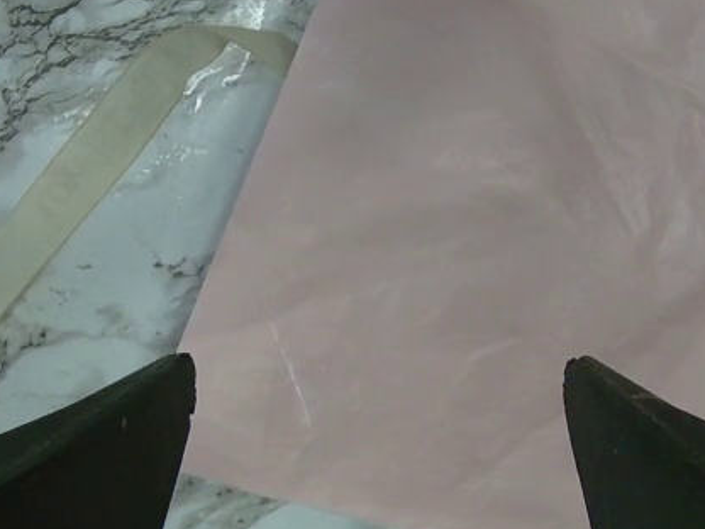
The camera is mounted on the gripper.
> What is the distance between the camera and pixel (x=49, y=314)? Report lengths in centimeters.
32.5cm
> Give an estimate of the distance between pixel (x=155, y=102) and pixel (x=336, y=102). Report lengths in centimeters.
7.9cm
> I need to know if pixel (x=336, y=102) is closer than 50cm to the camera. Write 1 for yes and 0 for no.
1
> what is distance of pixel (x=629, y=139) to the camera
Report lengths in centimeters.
31.5cm
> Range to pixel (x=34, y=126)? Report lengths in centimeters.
29.8cm
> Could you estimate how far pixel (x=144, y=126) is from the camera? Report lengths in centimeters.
30.0cm
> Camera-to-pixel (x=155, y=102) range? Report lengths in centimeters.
29.8cm
